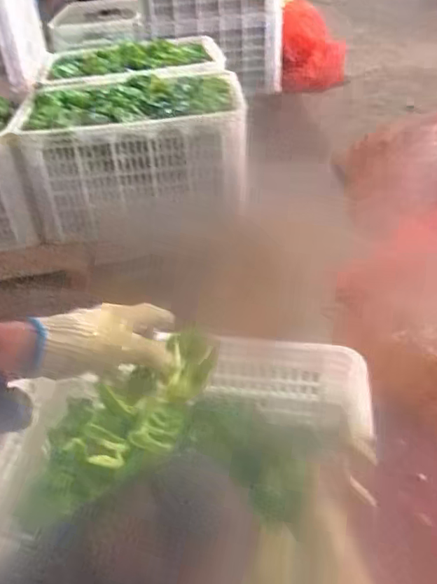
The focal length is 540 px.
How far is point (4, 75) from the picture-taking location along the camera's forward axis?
1357 millimetres

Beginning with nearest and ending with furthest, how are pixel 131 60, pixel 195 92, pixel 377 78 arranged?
pixel 195 92 < pixel 131 60 < pixel 377 78

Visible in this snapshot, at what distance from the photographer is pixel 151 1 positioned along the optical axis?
178.2 cm

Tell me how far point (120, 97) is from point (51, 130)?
21.5 centimetres

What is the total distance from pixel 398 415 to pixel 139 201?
727mm

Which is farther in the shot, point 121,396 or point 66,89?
point 66,89

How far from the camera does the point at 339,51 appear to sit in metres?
2.31

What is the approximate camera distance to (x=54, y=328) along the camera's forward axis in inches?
17.94

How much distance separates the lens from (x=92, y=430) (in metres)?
0.81

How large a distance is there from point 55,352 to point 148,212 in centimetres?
82.6

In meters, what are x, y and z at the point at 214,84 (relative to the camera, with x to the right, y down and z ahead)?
(-0.010, -0.489, 1.265)

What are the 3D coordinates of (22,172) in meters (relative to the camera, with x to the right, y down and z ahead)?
(-0.439, -0.268, 1.181)

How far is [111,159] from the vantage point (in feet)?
3.84

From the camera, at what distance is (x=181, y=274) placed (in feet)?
4.37

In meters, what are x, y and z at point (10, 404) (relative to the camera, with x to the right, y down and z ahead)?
(-0.176, 0.095, 0.446)

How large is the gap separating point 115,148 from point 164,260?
0.964ft

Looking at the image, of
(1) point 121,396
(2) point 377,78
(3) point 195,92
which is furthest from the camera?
(2) point 377,78

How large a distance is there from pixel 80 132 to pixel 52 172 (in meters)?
0.12

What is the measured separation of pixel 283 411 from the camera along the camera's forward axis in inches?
35.68

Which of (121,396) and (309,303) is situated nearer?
(121,396)

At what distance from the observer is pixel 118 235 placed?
127.5 centimetres

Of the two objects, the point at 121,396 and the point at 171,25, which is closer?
the point at 121,396

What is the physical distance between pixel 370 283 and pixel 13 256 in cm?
88.1
